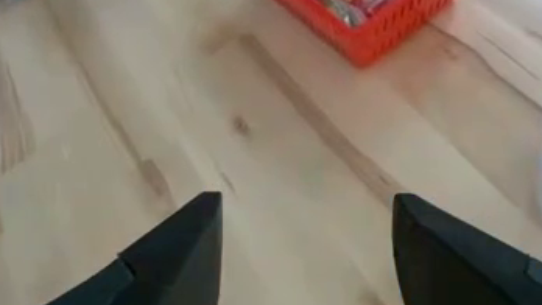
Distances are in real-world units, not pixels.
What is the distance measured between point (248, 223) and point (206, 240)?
0.220 m

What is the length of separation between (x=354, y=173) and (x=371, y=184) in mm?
12

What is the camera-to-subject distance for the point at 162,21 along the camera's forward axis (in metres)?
0.404

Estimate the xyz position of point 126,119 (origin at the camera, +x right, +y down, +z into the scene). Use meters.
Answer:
(-0.103, -0.024, 0.364)

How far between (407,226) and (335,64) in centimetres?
25.7

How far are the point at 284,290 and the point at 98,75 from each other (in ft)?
0.737

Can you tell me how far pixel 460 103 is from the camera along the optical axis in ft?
1.009

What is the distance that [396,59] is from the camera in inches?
13.11

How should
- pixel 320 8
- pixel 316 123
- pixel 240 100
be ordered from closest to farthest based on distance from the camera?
pixel 320 8 < pixel 316 123 < pixel 240 100

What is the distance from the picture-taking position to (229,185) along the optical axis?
12.54 inches

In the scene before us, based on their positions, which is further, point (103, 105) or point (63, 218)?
point (103, 105)

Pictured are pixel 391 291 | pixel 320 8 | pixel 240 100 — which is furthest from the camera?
pixel 240 100

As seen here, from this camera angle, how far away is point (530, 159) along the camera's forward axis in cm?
28.1

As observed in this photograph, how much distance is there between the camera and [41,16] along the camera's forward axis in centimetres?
44.4

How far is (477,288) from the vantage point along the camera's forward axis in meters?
0.074

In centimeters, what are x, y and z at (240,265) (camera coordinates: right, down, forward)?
(-1.7, 6.4, 29.2)

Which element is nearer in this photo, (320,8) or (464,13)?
(320,8)

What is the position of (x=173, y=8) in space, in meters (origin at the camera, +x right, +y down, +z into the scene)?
(-0.079, -0.117, 0.408)

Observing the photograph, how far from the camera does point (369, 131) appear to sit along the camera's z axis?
0.313 m

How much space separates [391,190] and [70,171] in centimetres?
21.7

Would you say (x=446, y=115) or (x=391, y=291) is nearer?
(x=391, y=291)

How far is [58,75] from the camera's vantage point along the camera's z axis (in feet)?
1.321

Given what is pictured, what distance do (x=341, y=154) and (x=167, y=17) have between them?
0.629ft
